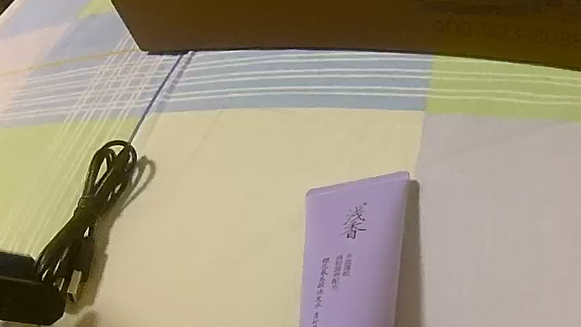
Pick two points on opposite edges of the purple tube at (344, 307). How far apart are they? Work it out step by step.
Real size ≈ 2.8 cm
Edge pixels: (301, 303), (395, 312)
Size in pixels = √((395 − 301)² + (312 − 303)²) = 94 px
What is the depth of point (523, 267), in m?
0.182
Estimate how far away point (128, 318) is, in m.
0.210
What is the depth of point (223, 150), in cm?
25.6
